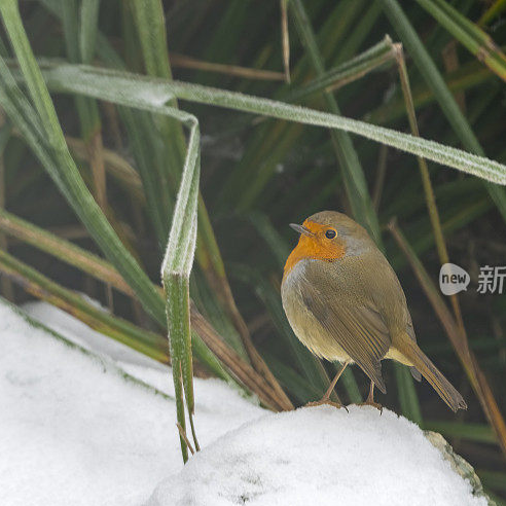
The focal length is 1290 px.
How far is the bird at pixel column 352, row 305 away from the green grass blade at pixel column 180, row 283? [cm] Approximately 17.2 cm.
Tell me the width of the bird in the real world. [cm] Approximately 6.6 cm.
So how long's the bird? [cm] Approximately 14.0 cm.
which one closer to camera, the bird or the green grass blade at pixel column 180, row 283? The green grass blade.
